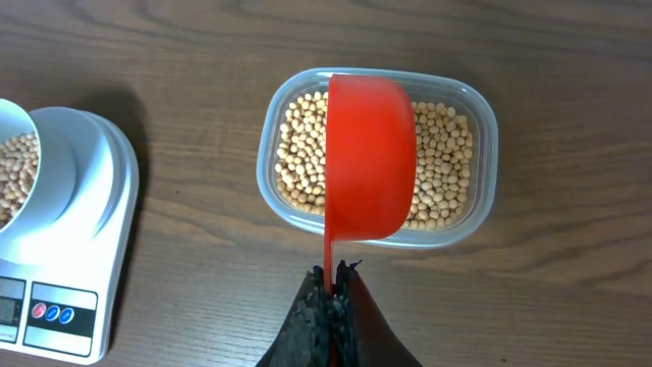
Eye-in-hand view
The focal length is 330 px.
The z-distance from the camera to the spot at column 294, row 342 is 0.063 metres.
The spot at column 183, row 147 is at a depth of 0.320 metres.
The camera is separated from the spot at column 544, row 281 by 0.261 metres.
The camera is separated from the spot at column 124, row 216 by 0.293 metres.
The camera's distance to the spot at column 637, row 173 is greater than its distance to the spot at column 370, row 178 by 0.177 metres.
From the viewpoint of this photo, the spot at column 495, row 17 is 0.311 metres away.
